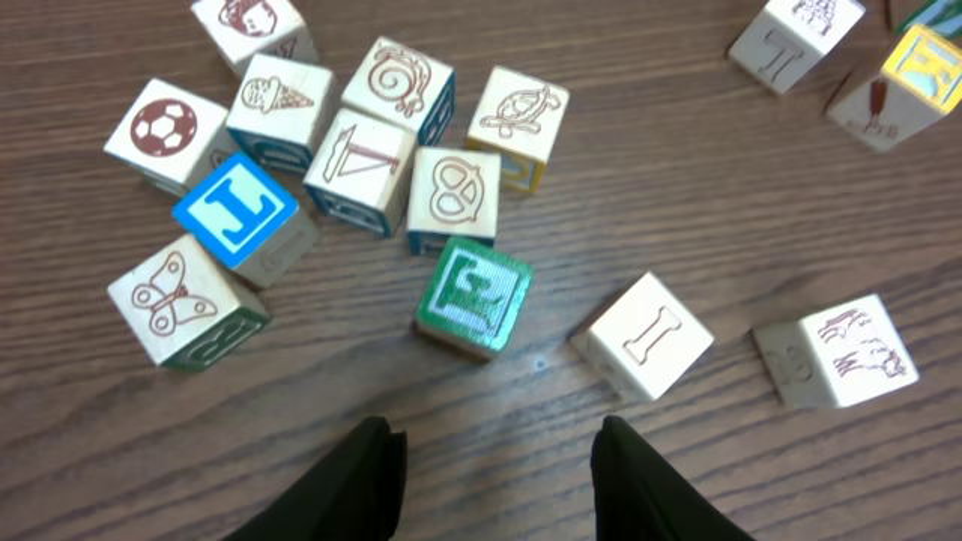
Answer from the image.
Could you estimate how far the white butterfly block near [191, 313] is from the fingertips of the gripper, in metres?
0.104 metres.

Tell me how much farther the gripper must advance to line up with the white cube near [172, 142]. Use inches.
3.6 inches.

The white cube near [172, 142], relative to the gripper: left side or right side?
Left.

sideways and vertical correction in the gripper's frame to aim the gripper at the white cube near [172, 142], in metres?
Left 0.103 metres and up 0.040 metres.

